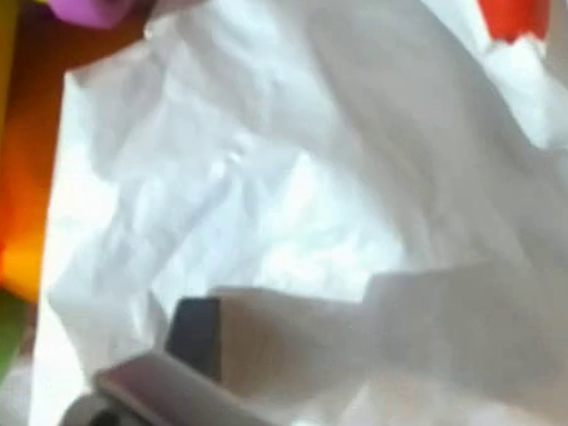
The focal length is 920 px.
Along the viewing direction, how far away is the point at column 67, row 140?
152 millimetres

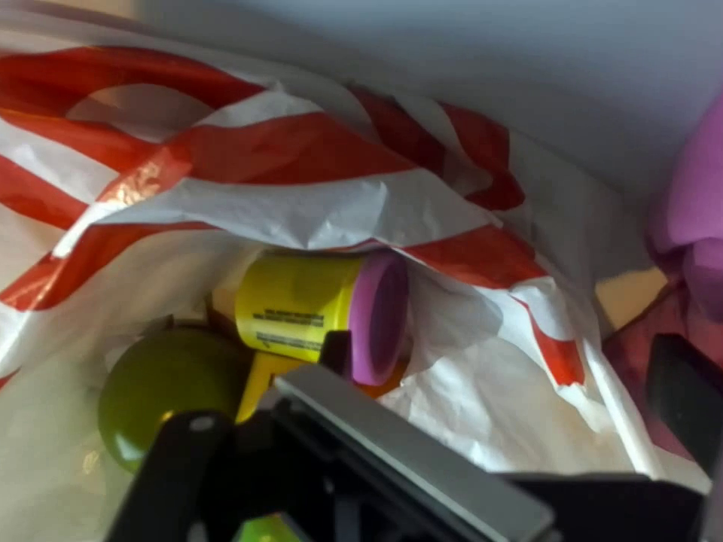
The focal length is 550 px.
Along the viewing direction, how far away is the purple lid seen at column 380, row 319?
195 millimetres

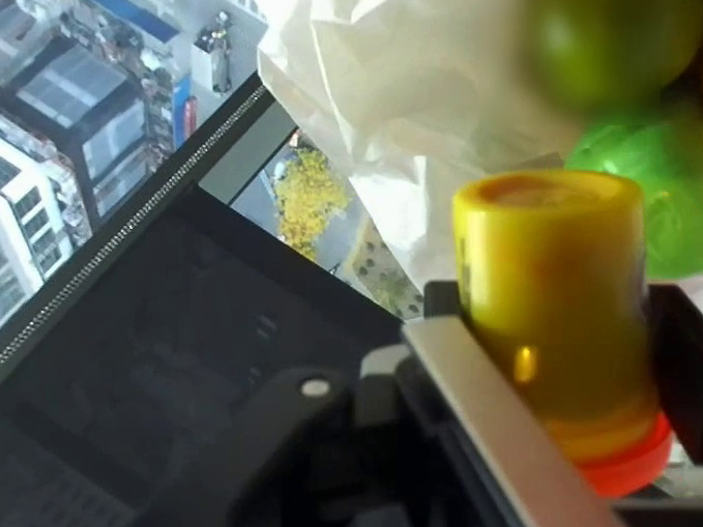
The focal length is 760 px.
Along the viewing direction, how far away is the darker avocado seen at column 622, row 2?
234 millimetres

